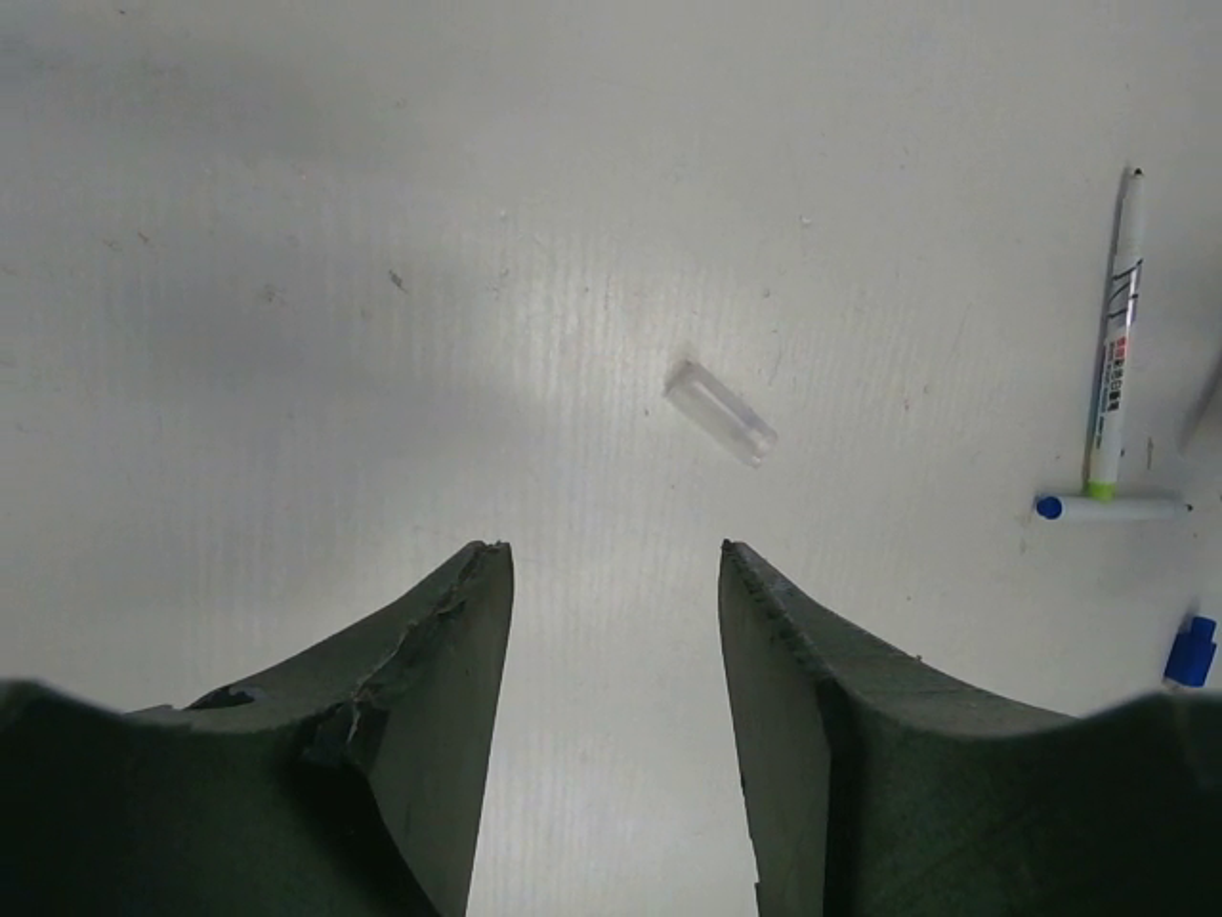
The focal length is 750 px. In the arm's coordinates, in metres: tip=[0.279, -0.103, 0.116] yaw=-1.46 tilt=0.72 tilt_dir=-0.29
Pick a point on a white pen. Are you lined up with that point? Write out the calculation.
White pen: at (1127, 262)
Where the gripper would land if lowered vertically: (516, 455)
Gap right in the image ≈ 0.240 m
Gap up in the image ≈ 0.063 m
Image right, in the arm's axes = (cos(yaw), sin(yaw)) = (cos(-1.46), sin(-1.46)) = (0.111, -0.994)
Image up, in the arm's axes = (-sin(yaw), cos(yaw)) = (0.994, 0.111)
Move = gap right × image right + gap up × image up = 0.240 × (0.111, -0.994) + 0.063 × (0.994, 0.111) = (0.089, -0.232) m
Target = tip + move = (0.279, -0.103) + (0.089, -0.232) = (0.368, -0.335) m
Distance to move = √(0.089² + (-0.232)²) = 0.248 m
Lined up (within 0.02 m)? 0.248 ≥ 0.02, so no
